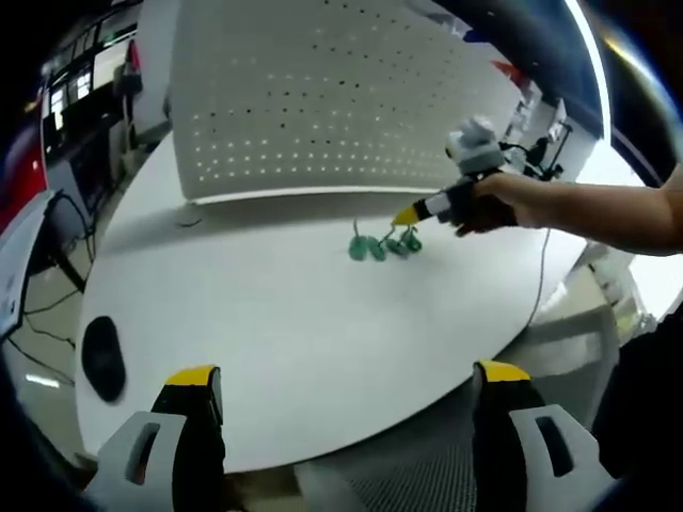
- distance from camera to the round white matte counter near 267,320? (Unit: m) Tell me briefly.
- That's 0.231 m.
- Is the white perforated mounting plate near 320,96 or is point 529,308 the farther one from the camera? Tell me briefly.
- It would be point 529,308.
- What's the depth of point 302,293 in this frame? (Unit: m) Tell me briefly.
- Its depth is about 0.264 m.
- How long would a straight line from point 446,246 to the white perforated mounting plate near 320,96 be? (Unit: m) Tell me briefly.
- Approximately 0.331 m.
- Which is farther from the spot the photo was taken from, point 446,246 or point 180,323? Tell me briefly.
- That's point 446,246.
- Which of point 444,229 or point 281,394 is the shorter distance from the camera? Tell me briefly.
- Point 281,394 is nearer the lens.
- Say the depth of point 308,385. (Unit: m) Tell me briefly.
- The camera is 0.196 m from point 308,385.
